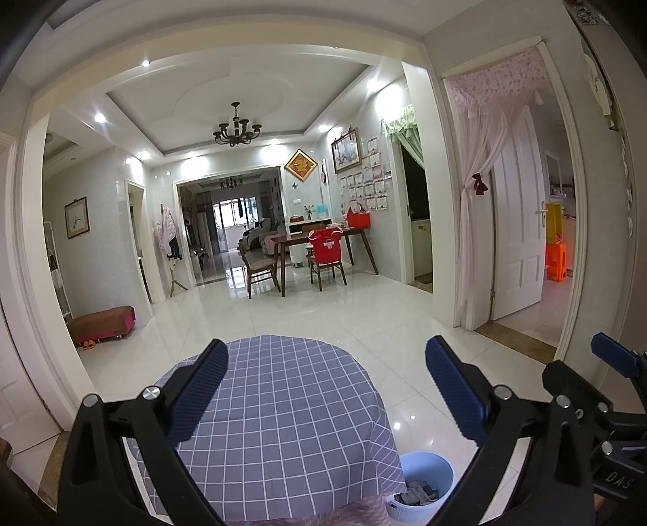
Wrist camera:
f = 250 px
**The spot at x=196, y=88 is how far from the camera?
[A] 6.1 ft
[B] 2.0 ft
[C] 2.9 ft
[D] 4.2 ft**
A

**Tell me the distance between the camera and the pink curtain at x=480, y=149.
[A] 2.9 ft
[B] 4.2 ft**
B

**In terms of depth, which comes first from the camera: the spot at x=519, y=192 or the grey-purple checked cloth at x=279, y=413?
[A] the grey-purple checked cloth at x=279, y=413
[B] the spot at x=519, y=192**
A

**Tell me the distance between the camera and the spot at x=303, y=200.
[A] 28.1 ft
[B] 15.7 ft
[C] 8.7 ft
[D] 50.4 ft**
B

**Report the depth value at the spot at x=415, y=152.
[A] 7.5 ft
[B] 10.5 ft**
A

